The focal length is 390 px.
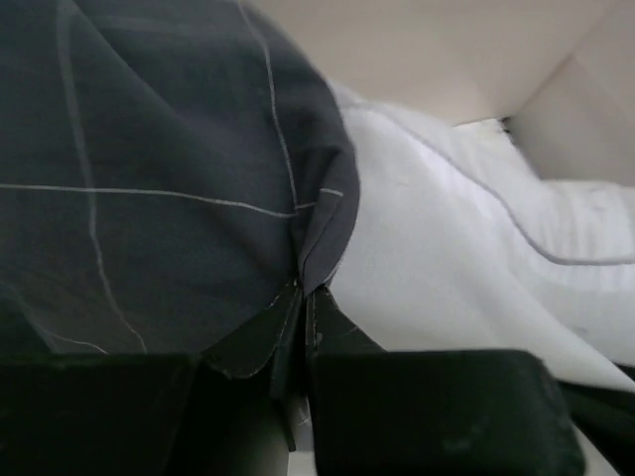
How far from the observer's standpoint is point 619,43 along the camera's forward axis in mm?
578

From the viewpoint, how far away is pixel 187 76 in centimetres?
18.0

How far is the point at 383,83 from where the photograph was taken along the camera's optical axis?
52.5 cm

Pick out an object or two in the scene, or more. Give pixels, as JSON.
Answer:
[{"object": "pillow", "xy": [466, 239]}]

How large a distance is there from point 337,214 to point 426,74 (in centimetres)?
47.6

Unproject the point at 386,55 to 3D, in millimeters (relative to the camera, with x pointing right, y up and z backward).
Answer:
(82, 231, -478)

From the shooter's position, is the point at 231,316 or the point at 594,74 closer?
the point at 231,316

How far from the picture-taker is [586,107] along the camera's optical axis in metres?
0.643

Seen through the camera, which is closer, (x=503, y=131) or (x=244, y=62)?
(x=244, y=62)

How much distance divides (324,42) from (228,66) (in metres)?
0.286

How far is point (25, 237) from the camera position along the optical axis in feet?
0.547

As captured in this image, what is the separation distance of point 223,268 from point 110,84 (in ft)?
0.316

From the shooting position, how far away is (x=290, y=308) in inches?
4.28

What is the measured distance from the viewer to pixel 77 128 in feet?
0.563

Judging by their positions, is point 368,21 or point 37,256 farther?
point 368,21

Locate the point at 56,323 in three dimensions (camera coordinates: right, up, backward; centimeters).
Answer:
(-12.2, -3.8, -17.8)

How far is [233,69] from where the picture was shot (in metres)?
0.181
